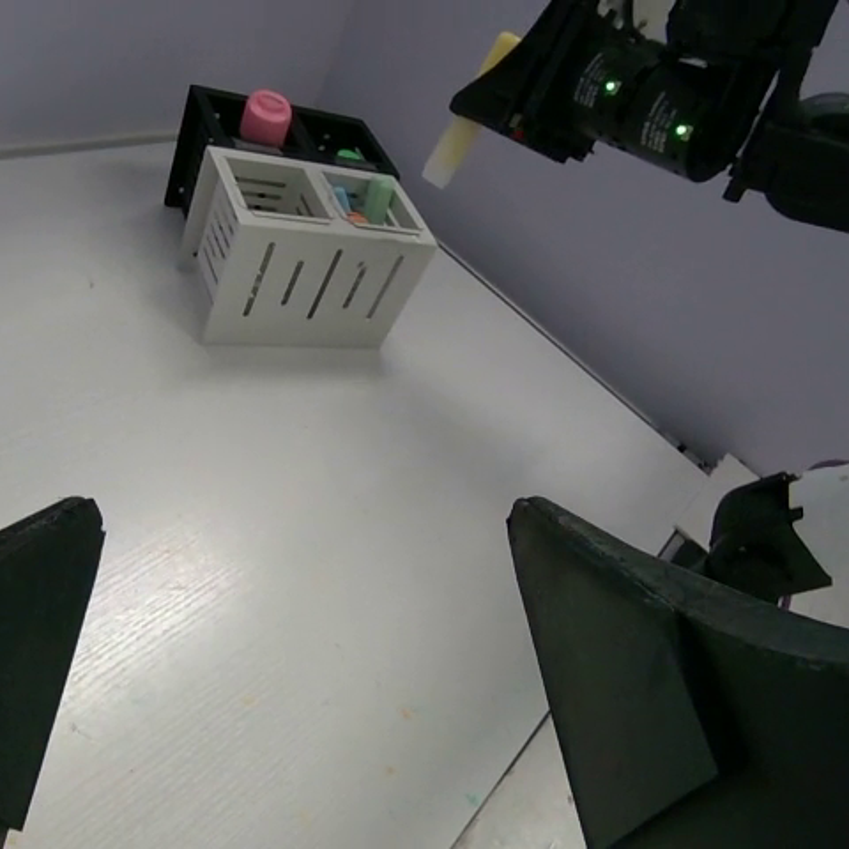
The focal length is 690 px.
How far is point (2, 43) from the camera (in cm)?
64.9
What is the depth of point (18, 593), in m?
0.113
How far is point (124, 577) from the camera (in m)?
0.437
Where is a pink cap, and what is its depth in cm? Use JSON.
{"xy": [267, 114], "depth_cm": 61.2}
